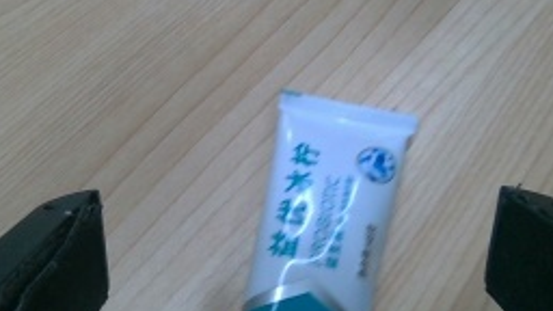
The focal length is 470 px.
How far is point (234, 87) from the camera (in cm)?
17.5
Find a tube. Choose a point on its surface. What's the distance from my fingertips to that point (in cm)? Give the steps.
Where the fingertips would meet: pixel (288, 216), depth ≈ 11.4 cm
Tube: pixel (342, 141), depth ≈ 14.9 cm
Ahead = object depth - fingertip depth = 14.9 - 11.4 = 3.5 cm
Right of the fingertips ≈ 2.0 cm
Down from the fingertips ≈ -2.2 cm
Total distance = √(ahead² + right² + down²) = √(3.5² + 2.0² + (-2.2)²) = 4.6 cm
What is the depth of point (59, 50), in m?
0.192
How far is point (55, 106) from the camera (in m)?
0.184
